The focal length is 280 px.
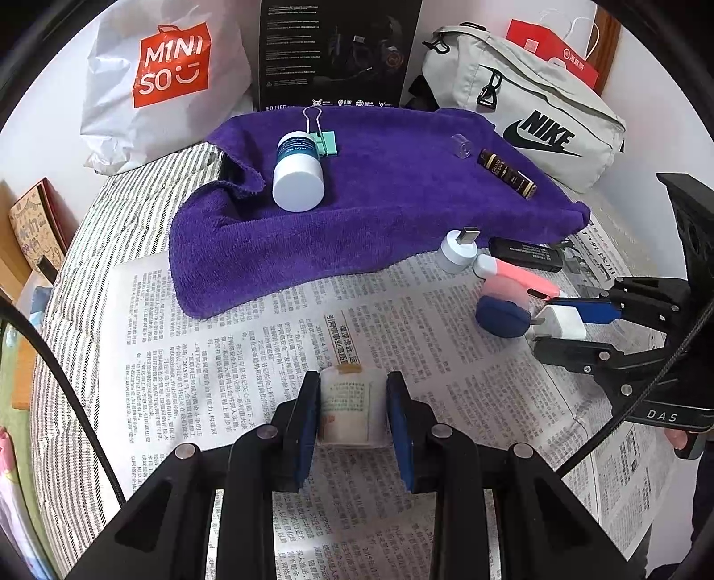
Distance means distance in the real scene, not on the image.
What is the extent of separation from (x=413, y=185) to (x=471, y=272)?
9.8cm

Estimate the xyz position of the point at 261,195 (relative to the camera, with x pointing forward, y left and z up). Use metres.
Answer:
(0.191, 0.071, 0.089)

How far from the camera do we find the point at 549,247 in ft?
0.694

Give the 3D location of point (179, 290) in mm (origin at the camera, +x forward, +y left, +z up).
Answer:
(131, 97, 11)

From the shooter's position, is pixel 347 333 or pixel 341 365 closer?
pixel 341 365

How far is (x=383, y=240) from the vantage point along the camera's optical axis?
15.4 cm

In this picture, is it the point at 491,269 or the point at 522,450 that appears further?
the point at 491,269

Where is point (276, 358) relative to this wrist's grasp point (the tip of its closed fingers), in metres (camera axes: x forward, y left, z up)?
(0.002, 0.038, 0.010)

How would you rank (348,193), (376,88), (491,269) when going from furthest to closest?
(376,88) > (348,193) > (491,269)

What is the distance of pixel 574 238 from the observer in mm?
231

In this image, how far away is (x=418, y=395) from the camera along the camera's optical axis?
0.129 metres

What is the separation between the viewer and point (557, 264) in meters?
0.187

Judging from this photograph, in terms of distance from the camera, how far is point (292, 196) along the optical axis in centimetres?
17.4

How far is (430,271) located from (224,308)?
0.130 m

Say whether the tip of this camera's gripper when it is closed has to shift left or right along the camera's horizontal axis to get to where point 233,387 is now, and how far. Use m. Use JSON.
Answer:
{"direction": "left", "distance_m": 0.058}

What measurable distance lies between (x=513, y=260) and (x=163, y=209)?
298 millimetres

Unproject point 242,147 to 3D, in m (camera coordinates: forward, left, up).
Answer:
(0.191, 0.095, 0.140)

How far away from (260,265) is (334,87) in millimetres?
322

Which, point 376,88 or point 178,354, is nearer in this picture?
point 178,354

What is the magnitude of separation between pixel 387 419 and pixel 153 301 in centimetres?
15.2

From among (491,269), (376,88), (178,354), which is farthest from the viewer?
(376,88)

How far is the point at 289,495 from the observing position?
0.097 meters

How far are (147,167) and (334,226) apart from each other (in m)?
0.286

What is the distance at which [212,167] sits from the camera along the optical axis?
0.742 feet

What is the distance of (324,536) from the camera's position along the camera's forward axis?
0.286 feet

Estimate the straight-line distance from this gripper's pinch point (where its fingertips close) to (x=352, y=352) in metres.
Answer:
0.016

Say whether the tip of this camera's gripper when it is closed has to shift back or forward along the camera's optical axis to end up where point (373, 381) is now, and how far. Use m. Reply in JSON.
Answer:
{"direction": "back", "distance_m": 0.026}
